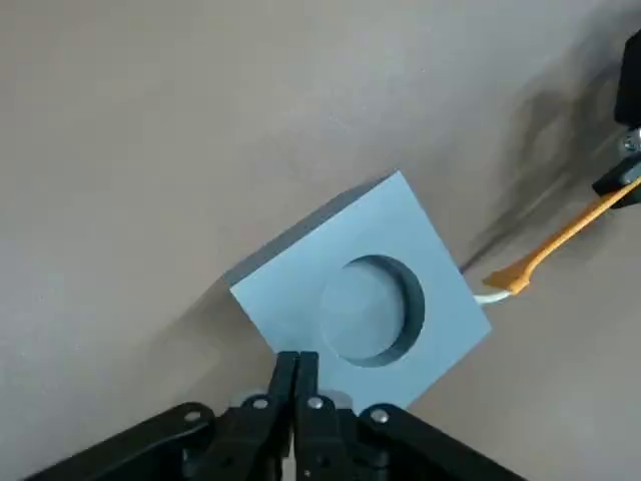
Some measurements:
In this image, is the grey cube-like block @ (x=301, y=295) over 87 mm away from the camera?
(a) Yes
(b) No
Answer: (a)
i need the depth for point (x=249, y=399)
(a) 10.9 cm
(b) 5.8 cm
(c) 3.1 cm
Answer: (a)
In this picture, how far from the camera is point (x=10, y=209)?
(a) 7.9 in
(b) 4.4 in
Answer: (a)
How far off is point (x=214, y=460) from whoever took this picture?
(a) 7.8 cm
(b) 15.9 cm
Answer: (a)
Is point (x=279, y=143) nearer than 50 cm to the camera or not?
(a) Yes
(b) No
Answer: (a)
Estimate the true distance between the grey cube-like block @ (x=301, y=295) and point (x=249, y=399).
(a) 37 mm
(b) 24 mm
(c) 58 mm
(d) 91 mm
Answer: (c)
